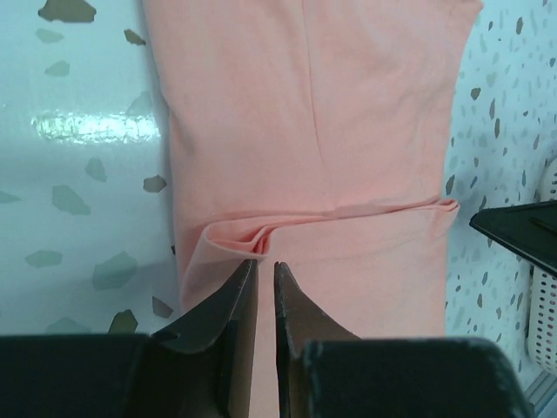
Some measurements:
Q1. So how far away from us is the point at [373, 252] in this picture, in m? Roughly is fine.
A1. Around 0.22 m.

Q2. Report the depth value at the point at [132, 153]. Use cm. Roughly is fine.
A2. The camera is 15 cm from the point at [132, 153].

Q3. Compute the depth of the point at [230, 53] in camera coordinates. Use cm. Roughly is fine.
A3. Roughly 16 cm from the viewpoint.

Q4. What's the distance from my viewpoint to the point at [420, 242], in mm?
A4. It's 256 mm away.

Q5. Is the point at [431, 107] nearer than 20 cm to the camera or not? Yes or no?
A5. No

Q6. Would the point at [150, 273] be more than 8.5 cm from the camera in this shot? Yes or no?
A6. Yes

